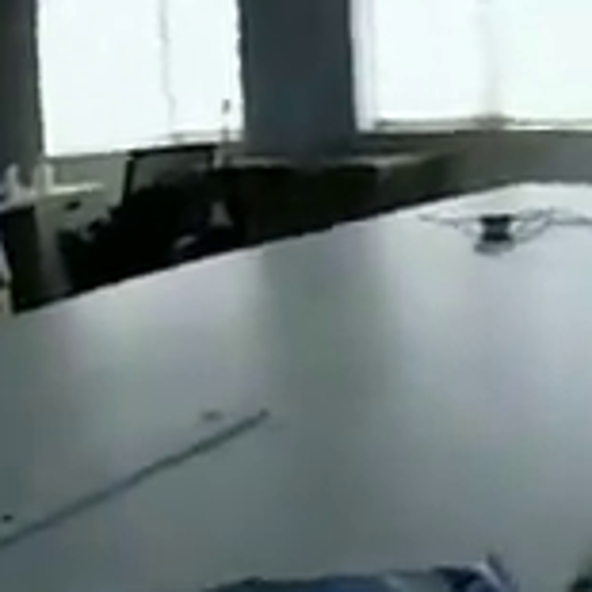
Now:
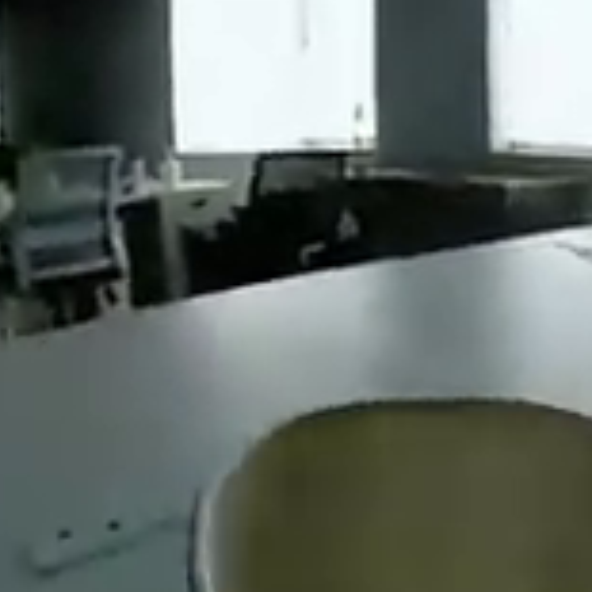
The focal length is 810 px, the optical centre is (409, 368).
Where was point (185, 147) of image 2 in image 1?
[55, 151]
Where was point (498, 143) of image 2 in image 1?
[365, 124]
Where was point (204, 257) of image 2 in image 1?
[81, 259]
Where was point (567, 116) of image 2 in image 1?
[432, 93]
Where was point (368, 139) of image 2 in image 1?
[235, 130]
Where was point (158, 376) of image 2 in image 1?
[44, 374]
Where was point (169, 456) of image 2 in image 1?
[58, 448]
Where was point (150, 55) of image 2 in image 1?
[18, 61]
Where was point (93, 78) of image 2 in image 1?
out of view
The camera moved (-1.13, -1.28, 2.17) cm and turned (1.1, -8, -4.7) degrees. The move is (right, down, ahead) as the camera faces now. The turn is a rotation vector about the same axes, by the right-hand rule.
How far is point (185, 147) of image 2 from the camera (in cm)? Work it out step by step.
Match in image 1: (55, 151)
Lens distortion: too large to triangulate
Depth by eye ≈ 437.7 cm
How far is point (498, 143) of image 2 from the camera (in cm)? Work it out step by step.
Match in image 1: (365, 124)
Lens distortion: too large to triangulate
Depth by eye ≈ 296.8 cm
